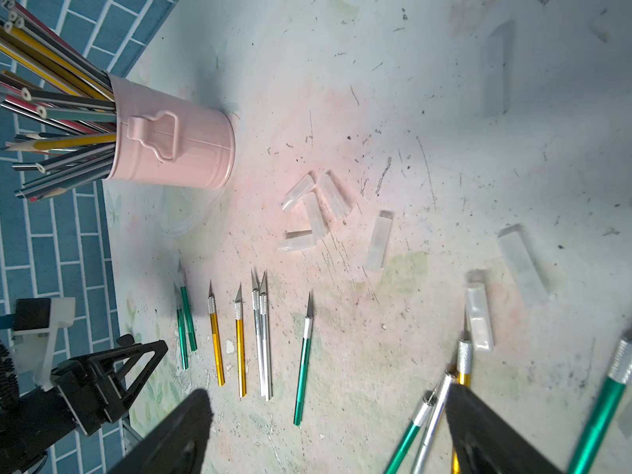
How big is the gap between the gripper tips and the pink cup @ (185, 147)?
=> 27.3 cm away.
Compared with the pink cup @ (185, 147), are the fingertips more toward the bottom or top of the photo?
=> The fingertips are closer to the bottom edge than the pink cup @ (185, 147).
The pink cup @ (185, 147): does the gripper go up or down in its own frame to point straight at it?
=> The gripper should go up.
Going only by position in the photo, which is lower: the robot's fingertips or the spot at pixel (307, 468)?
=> In the photo, the spot at pixel (307, 468) appears lower than the robot's fingertips.
